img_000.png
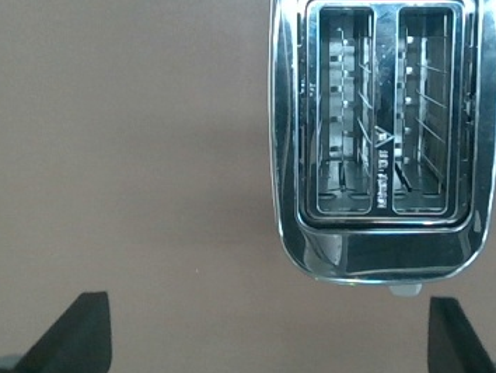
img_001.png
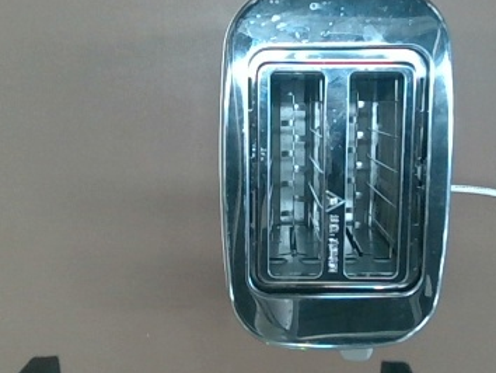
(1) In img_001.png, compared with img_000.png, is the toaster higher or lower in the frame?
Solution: Lower
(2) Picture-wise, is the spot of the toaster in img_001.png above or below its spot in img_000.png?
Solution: Below
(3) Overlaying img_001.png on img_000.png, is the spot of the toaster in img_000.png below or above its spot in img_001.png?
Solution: Above
